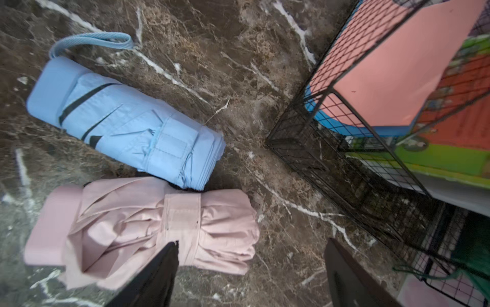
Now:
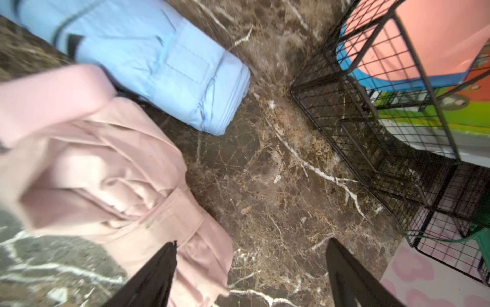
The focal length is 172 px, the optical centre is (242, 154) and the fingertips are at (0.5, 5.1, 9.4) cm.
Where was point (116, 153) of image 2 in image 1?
[110, 211]
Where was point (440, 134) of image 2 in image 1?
[405, 175]
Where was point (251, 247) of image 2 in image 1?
[239, 282]
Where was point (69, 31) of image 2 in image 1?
[92, 134]
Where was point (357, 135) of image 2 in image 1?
[337, 172]
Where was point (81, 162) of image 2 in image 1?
[95, 232]
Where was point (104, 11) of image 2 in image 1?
[114, 117]
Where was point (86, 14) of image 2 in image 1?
[102, 121]
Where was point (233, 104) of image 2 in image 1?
[207, 168]
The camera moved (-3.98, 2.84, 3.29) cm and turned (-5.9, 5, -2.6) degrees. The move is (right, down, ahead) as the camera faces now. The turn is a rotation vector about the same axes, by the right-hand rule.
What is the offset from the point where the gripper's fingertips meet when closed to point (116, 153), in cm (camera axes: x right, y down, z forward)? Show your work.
Match in image 1: (110, 211)
Lens distortion: small, but non-square pixels can throw off triangulation
Estimated depth ≈ 9.3 cm
Right of the camera = (x - centre x) · depth / focal length = (116 - 242) · 9.3 / 172 = -6.8 cm
Down from the camera = (y - centre y) · depth / focal length = (153 - 154) · 9.3 / 172 = -0.1 cm
Offset = (right, down, depth) - fingertips = (-6.8, -0.1, 9.3) - (0.5, 5.1, 9.4) = (-7.3, -5.2, -0.1) cm
Would closing now pinch that exact spot? no
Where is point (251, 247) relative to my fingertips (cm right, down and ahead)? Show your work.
Match in image 1: (239, 282)
Lens distortion: small
With the camera's turn undone = (239, 282) rotated by (5.9, -5, 2.6) degrees = (220, 256)
Disparity in x = 220 - 251 = -31 px
Pixels from centre = 220 - 242 = -22 px
Depth = (focal length · move right - pixels from centre · move ahead) / disparity = (172 · (-3.98) - (-22) · 3.29) / (-31) = (-684.56 - (-72.38)) / (-31) = -612.18 / (-31) = 19.7 cm
Right of the camera ≈ 1.0 cm
Down from the camera ≈ 9.9 cm
Offset = (right, down, depth) - fingertips = (1.0, 9.9, 19.7) - (0.5, 5.1, 9.4) = (0.5, 4.8, 10.3) cm
Would closing now pinch that exact spot? no
